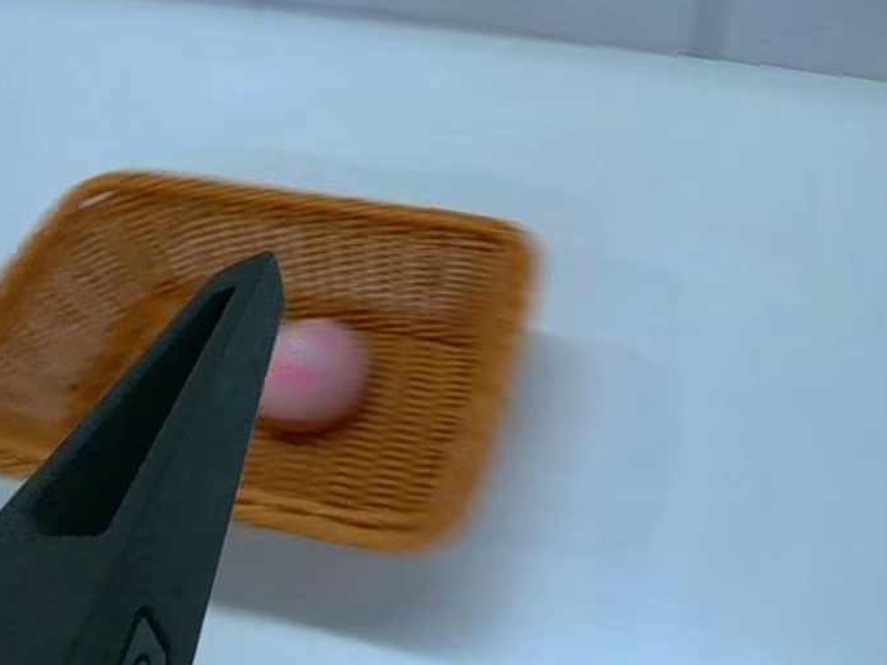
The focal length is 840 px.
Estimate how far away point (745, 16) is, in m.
0.607
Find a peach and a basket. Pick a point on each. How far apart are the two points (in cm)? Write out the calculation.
Peach: pixel (318, 371), depth ≈ 45.5 cm
Basket: pixel (112, 266), depth ≈ 52.4 cm
Offset across the image ≈ 15.8 cm
Depth offset = 52.4 - 45.5 = 6.9 cm
Total distance = sqrt(offset across the image^2 + depth offset^2) = sqrt(15.8^2 + 6.9^2) = 17.2 cm
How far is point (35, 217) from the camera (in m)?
0.612
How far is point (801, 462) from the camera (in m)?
0.447
